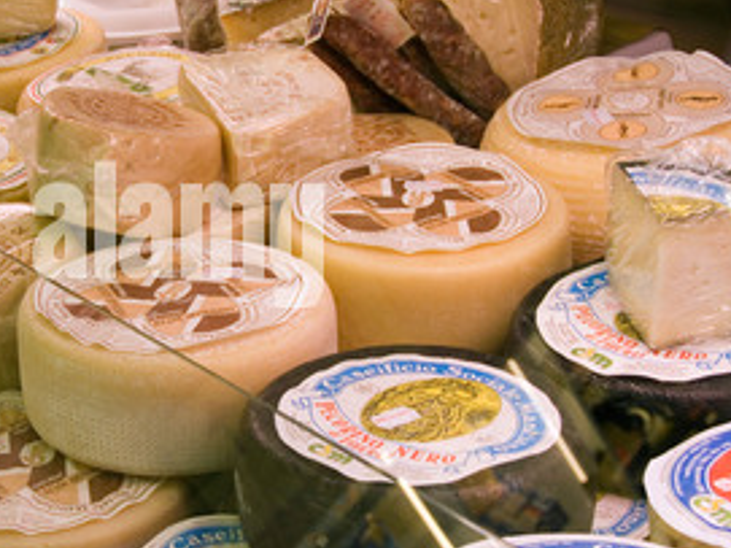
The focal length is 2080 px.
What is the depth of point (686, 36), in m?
1.551
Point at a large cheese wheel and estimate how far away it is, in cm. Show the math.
Location: (400, 468)
Edges: (238, 495), (581, 438)
Size in pixels = sqrt((581 - 238)^2 + (495 - 438)^2) = 348 px
True size: about 18.0 cm
Distance from the camera = focal length * true size / size in pixels = 2080 * 18.0 / 348 = 107.6 cm
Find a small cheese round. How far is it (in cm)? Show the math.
Location: (165, 349)
Edges: (25, 395), (330, 295)
Size in pixels = sqrt((330 - 25)^2 + (395 - 295)^2) = 321 px
True size: about 18.5 cm
Distance from the camera = focal length * true size / size in pixels = 2080 * 18.5 / 321 = 119.9 cm
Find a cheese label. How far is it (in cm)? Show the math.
Location: (414, 419)
Edges: (276, 417), (559, 419)
Size in pixels = sqrt((559 - 276)^2 + (419 - 417)^2) = 283 px
True size: about 15.3 cm
Distance from the camera = focal length * true size / size in pixels = 2080 * 15.3 / 283 = 112.5 cm
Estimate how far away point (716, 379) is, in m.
1.181
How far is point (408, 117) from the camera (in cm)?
151.1
